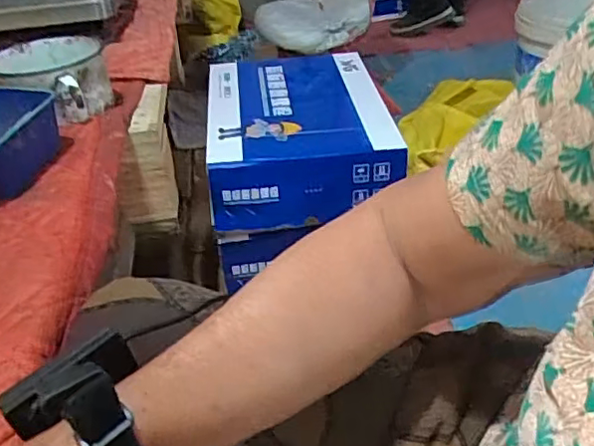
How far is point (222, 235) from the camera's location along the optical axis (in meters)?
0.92

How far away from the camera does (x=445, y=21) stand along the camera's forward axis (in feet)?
7.93

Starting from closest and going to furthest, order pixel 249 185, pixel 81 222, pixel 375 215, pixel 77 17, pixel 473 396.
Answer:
1. pixel 375 215
2. pixel 473 396
3. pixel 81 222
4. pixel 249 185
5. pixel 77 17

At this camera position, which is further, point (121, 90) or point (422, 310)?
point (121, 90)

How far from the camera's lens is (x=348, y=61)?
3.709 feet

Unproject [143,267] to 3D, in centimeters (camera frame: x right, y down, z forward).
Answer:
(-33.6, 9.7, 132.2)

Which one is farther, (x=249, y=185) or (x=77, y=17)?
(x=77, y=17)

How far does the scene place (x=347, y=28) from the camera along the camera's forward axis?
1682 mm

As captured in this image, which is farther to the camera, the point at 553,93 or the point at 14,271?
the point at 14,271

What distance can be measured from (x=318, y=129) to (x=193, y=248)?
0.51m

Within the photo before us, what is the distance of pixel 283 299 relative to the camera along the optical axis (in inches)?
13.88

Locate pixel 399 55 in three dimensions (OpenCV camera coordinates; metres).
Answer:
(0.382, -0.625, 2.250)

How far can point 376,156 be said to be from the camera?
86.0cm

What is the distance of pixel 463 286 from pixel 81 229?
0.38 metres

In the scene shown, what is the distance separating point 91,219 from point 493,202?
42.8 centimetres

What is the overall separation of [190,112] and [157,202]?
3.653 ft

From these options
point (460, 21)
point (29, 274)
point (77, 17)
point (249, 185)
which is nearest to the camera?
point (29, 274)

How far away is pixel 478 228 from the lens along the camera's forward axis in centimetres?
31.3

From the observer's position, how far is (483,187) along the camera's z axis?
307mm

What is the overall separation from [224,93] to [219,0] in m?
1.35

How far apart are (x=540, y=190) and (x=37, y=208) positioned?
490 mm

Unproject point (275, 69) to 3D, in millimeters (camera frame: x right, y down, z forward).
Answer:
(-40, -284, 1113)

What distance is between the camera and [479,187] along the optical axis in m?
0.31
